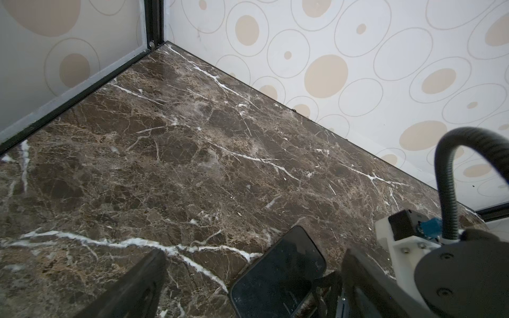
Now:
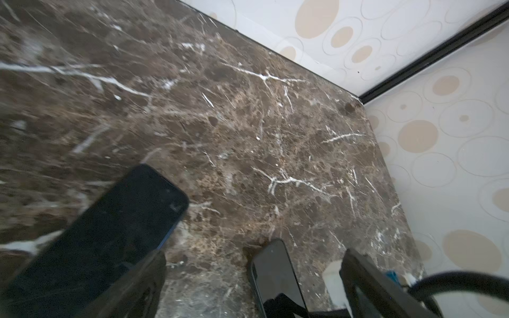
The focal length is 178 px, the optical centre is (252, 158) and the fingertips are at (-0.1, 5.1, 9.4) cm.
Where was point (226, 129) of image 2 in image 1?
[344, 214]
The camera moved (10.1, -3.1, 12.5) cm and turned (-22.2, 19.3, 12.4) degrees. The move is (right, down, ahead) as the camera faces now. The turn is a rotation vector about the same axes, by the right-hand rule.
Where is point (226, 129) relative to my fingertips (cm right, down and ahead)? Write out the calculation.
Match in image 1: (344, 214)
Lens distortion: small
Without the rotation = (344, 214) rotated by (22.2, -19.3, -12.4) degrees = (277, 129)
Shift in x = 277 − 226 = 51 px
Pixels from centre = 277 − 252 = 25 px
Depth = (focal length × move right − pixels from centre × move ahead) ÷ shift = (178 × 10.1 − 25 × 12.5) ÷ 51 = (1797.8 − 312.5) ÷ 51 = 1485.3 ÷ 51 = 29.1 cm
Right of the camera ≈ -4.3 cm
Down from the camera ≈ -4.6 cm
Offset = (right, down, depth) − fingertips = (-4.3, -4.6, 29.1) − (-0.1, 5.1, 9.4) = (-4.2, -9.7, 19.7) cm
Between the fingers? no
